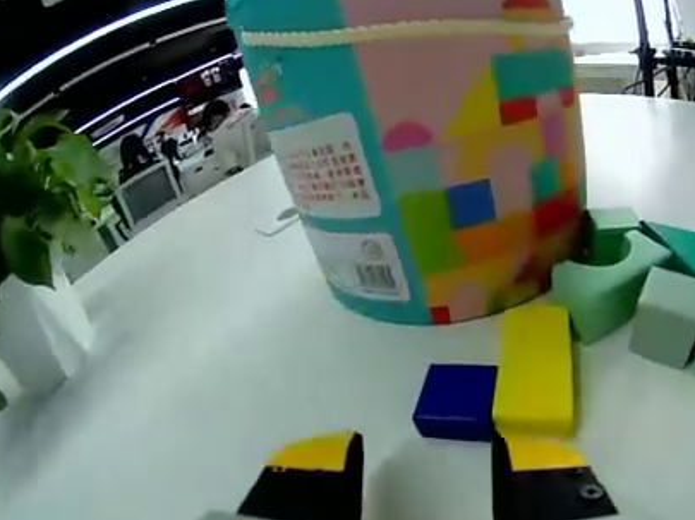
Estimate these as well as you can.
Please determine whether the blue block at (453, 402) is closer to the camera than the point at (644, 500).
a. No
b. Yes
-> a.
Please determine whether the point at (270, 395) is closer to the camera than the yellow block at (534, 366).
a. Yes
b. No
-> b.
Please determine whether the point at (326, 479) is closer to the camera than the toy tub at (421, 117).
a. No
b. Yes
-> b.
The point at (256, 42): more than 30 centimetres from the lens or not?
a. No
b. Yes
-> a.
